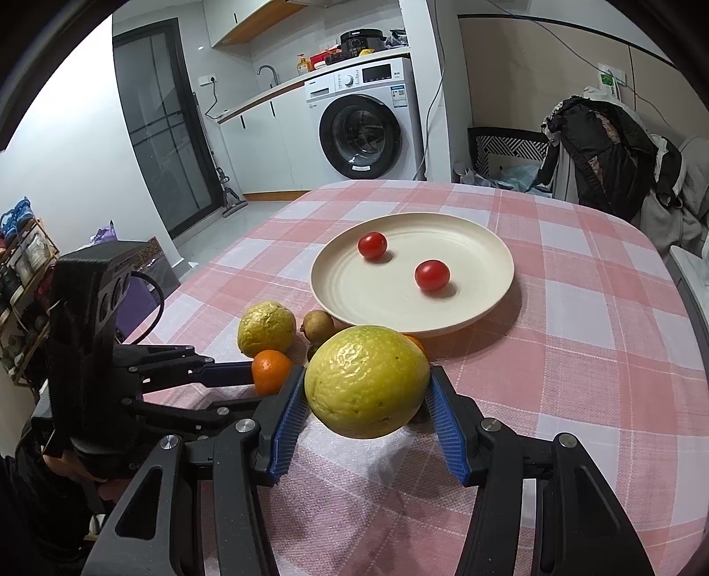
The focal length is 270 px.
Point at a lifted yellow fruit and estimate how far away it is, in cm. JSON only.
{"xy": [367, 381], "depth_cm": 9.0}
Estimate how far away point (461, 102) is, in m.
1.04
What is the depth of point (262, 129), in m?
1.52
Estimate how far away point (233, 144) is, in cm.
175.2
